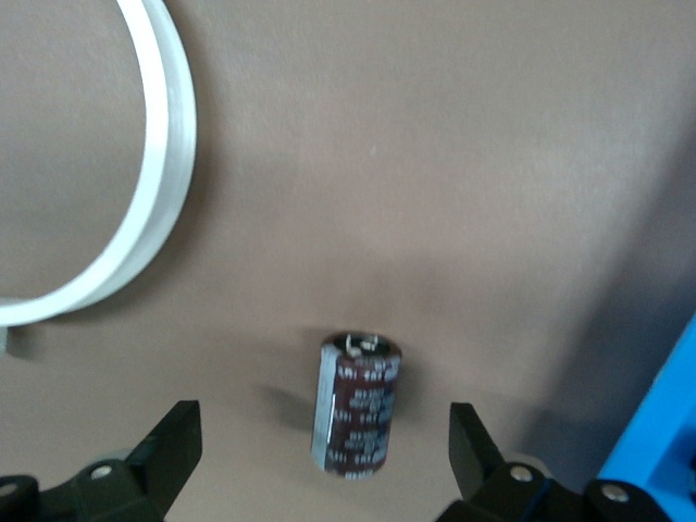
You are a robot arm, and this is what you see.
Relative to where the gripper currently aims, the capacitor lies 1.3 cm to the right and 1.5 cm up.
From where the picture was taken, the capacitor is about 14.7 cm away.
